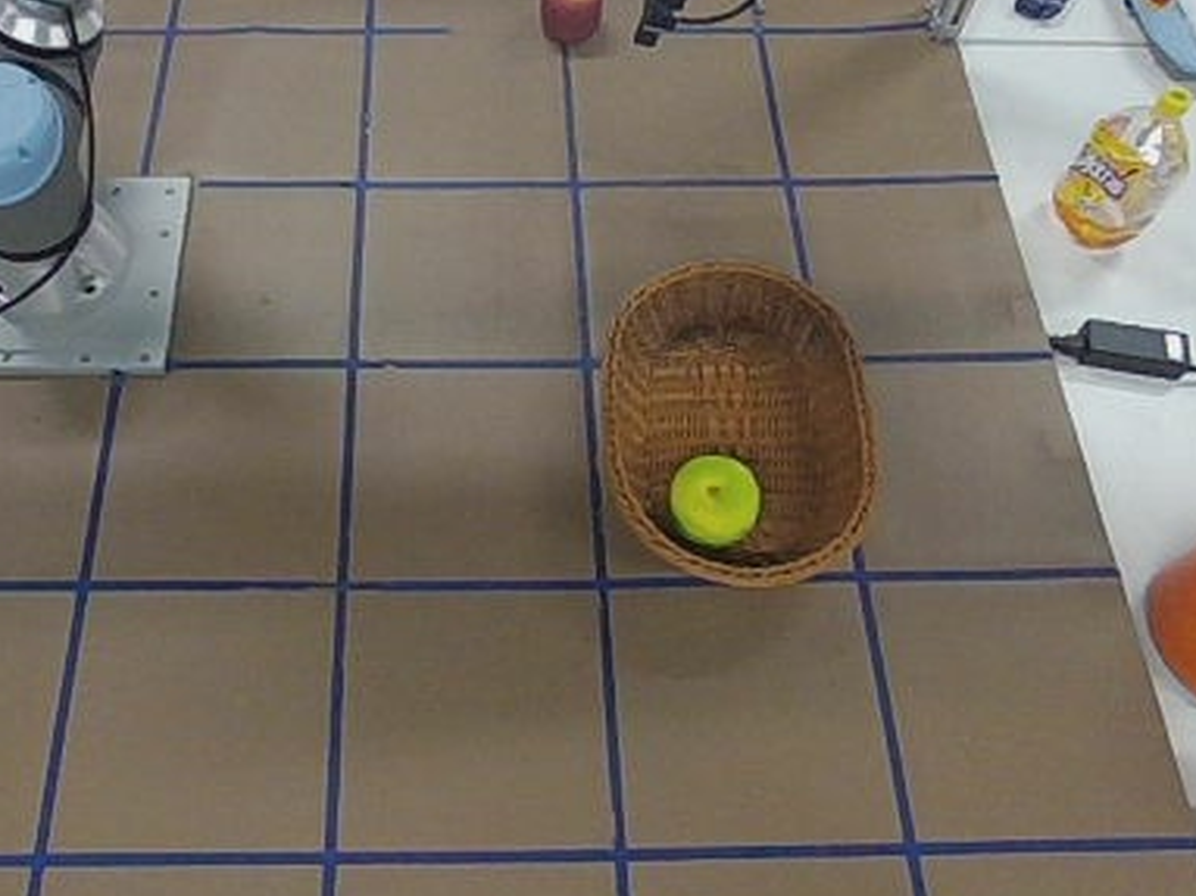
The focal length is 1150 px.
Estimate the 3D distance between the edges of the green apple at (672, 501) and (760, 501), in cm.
7.6
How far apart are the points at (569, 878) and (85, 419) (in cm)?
63.3
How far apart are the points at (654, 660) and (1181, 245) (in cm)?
85.3
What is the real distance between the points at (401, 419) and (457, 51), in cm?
51.6
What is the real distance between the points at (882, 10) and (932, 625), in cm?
80.9
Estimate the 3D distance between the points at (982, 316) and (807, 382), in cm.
22.1
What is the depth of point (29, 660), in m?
1.03
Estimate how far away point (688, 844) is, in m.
0.95
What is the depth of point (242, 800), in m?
0.97
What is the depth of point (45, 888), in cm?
93.3
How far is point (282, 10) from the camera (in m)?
1.44
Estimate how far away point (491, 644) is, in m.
1.03
